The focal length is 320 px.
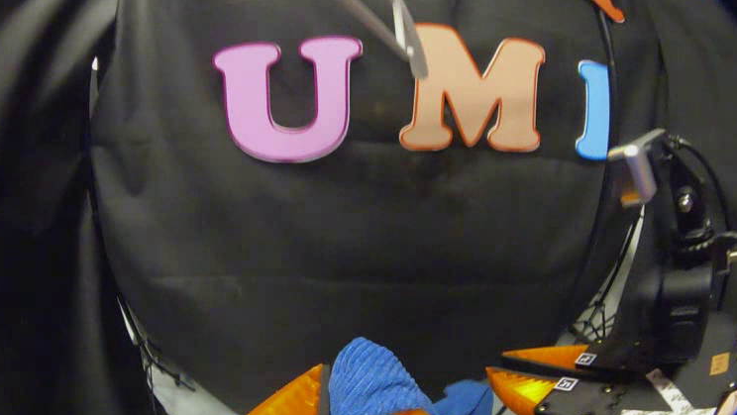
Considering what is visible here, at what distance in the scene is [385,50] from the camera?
0.525 meters

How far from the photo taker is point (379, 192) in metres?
0.613

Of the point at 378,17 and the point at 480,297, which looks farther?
the point at 480,297

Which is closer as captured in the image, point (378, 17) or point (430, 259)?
point (378, 17)

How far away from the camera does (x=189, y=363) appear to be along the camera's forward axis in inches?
28.24

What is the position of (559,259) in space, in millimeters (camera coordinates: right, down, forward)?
(476, 139, 675)

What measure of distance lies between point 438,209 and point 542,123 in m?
0.321

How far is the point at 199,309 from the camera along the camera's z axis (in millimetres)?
666

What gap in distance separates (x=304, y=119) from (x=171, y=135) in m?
0.299

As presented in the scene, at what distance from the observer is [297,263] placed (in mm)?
645

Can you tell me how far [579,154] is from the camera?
0.632m

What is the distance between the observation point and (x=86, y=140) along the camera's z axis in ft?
1.751

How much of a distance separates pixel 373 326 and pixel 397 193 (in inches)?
14.18

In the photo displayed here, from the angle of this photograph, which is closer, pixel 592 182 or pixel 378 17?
pixel 378 17

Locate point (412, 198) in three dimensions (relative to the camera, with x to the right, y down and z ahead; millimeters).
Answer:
(87, -20, 618)

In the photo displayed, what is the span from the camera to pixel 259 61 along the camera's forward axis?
519mm

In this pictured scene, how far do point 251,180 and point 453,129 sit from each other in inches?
16.10

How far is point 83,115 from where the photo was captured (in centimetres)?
49.8

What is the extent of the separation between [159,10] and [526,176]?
37.12 inches

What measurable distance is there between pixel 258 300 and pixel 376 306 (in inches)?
10.76

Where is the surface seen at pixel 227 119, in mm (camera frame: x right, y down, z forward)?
(-274, -203, 561)
